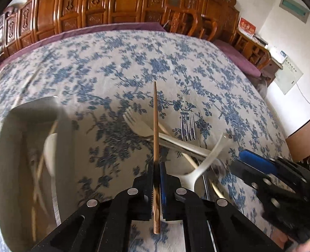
Between the spot at pixel [146, 222] and the spot at pixel [166, 39], which is nearer the lens?
Answer: the spot at pixel [146, 222]
please estimate depth for the spot at pixel [123, 201]
(in inches)
Answer: 2.6 inches
the depth at the spot at pixel [60, 83]? (in inches)
Answer: 8.4 inches
Looking at this photo, what's the depth of the spot at pixel [67, 203]? (in inches)
Answer: 3.6 inches
Which is closest to the camera between the spot at pixel [120, 242] and the spot at pixel [90, 173]?
Answer: the spot at pixel [120, 242]
How far do you reckon the spot at pixel [120, 242] is from the spot at pixel [67, 203]? (in inches)
Answer: 3.7 inches
